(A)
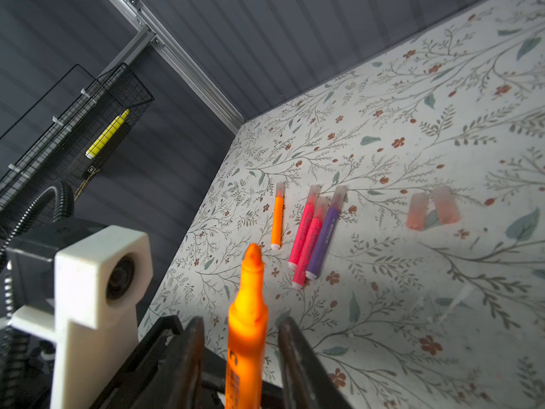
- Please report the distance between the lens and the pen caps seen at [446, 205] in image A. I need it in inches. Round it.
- approximately 10 inches
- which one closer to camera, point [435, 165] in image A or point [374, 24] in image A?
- point [435, 165] in image A
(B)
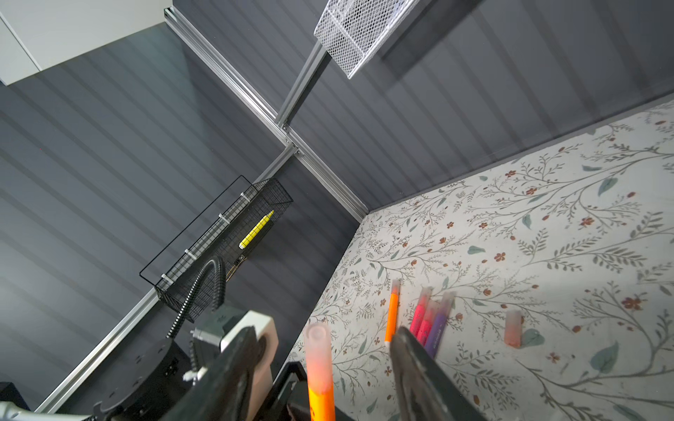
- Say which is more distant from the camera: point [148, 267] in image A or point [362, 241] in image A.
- point [362, 241] in image A
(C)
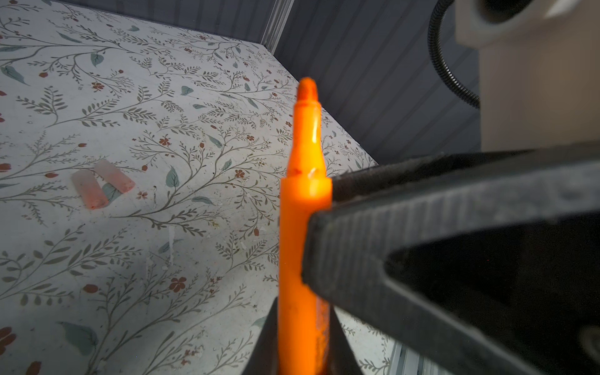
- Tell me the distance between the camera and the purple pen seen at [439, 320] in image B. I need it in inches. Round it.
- approximately 14 inches
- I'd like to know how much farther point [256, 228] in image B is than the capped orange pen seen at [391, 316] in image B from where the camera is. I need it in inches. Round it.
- approximately 6 inches
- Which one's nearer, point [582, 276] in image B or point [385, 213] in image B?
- point [582, 276] in image B
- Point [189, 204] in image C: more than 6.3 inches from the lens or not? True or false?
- true
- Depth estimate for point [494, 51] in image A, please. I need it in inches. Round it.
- approximately 13 inches
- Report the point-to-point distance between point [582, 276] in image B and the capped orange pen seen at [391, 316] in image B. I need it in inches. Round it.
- approximately 11 inches
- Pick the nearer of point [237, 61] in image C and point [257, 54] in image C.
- point [237, 61] in image C
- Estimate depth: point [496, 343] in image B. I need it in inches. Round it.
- approximately 12 inches
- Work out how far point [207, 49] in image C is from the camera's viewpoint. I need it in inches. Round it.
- approximately 19 inches
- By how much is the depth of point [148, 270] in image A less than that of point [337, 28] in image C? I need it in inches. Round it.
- 20 inches
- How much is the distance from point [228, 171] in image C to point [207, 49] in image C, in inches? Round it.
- approximately 14 inches
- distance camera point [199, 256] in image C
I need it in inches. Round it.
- approximately 9 inches
